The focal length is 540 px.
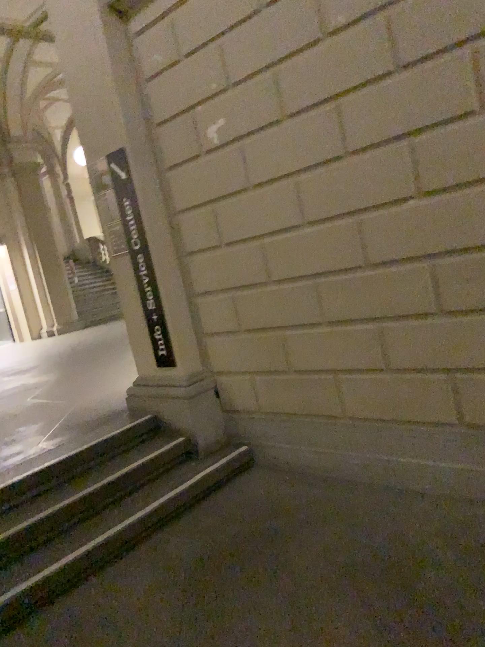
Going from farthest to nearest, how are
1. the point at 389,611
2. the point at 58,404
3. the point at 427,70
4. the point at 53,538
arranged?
the point at 58,404 → the point at 53,538 → the point at 427,70 → the point at 389,611

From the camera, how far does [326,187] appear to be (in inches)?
109

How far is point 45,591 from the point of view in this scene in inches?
100

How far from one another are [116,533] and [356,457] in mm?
1371

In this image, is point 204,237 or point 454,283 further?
point 204,237

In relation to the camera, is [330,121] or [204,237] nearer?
[330,121]

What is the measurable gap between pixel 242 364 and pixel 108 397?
5.81 feet

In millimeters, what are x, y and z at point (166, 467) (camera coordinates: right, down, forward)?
(-480, 972, 3455)

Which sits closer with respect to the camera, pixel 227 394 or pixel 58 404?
pixel 227 394

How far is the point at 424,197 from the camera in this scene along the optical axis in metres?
2.44

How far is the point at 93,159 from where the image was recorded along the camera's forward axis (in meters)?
3.80

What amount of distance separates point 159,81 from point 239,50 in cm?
69

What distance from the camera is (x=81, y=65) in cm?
363

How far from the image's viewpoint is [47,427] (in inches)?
162

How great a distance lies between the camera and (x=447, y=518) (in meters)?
2.49

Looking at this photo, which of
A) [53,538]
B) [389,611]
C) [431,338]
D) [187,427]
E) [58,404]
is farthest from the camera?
[58,404]

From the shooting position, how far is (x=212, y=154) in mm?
3240

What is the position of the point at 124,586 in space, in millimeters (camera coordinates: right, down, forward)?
(-546, 1254, 2496)

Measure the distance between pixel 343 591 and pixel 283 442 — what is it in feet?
4.32

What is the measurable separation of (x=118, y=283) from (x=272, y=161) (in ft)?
5.03

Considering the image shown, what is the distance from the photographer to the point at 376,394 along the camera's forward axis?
9.43 feet

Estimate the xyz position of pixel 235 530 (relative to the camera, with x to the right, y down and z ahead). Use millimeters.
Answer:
(-33, 1114, 2793)

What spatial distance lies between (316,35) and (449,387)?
71.8 inches
